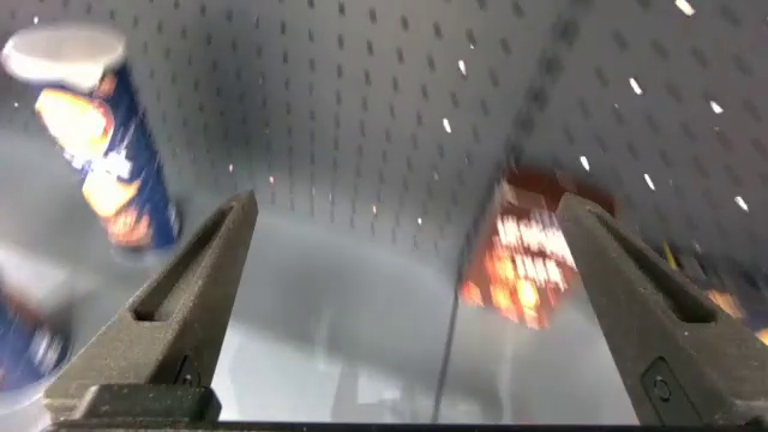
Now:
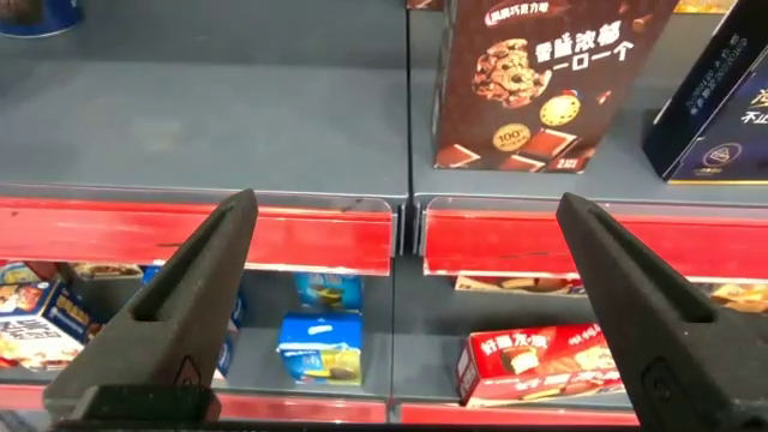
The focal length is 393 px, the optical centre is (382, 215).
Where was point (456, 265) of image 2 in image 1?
out of view
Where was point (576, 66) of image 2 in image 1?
out of view
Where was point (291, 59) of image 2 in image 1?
[342, 348]
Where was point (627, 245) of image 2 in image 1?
on the gripper
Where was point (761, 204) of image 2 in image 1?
out of view
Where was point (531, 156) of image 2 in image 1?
out of view
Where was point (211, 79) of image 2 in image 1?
[271, 360]
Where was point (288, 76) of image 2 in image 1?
[335, 374]
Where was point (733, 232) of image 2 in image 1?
out of view
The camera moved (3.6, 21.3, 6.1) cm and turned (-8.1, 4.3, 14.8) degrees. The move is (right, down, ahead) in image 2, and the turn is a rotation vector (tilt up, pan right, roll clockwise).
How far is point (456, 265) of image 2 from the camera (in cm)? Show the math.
Match in image 1: out of view, so can't triangulate
Depth by eye ≈ 23.5 cm
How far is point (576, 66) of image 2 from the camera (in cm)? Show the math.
Match in image 1: out of view, so can't triangulate
Depth by eye ≈ 18.4 cm
